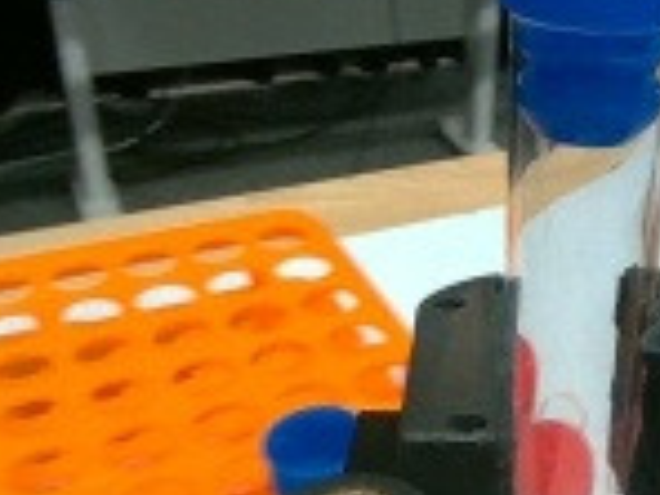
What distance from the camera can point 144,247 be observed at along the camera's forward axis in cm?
34.0

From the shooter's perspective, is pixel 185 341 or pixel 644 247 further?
pixel 185 341

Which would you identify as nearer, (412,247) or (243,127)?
(412,247)

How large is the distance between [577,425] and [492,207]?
433mm

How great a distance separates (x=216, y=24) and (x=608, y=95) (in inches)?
68.11

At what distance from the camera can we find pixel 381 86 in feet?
7.535

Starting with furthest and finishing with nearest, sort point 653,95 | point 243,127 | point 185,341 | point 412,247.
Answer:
point 243,127, point 412,247, point 185,341, point 653,95

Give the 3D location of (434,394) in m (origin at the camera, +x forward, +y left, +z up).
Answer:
(0.081, -0.009, -0.012)

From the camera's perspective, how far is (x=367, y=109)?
2.197 meters

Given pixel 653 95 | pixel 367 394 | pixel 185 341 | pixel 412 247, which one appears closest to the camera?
pixel 653 95

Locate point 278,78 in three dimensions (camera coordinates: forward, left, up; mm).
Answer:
(2308, 107, 385)

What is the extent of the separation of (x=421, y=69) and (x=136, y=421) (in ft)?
7.259

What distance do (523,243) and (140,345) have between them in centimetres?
22.8

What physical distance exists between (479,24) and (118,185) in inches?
28.94

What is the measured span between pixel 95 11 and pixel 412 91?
83.1cm

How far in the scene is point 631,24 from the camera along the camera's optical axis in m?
0.064

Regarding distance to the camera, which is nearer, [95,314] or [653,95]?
[653,95]

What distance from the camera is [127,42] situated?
1.709m

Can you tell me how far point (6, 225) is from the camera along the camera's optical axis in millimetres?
1790

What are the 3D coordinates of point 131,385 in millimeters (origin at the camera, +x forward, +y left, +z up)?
(277, 53, -39)

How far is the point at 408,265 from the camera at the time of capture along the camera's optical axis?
1.379 ft

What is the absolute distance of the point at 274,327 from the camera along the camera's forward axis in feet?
0.969

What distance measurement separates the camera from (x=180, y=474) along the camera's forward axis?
0.241m
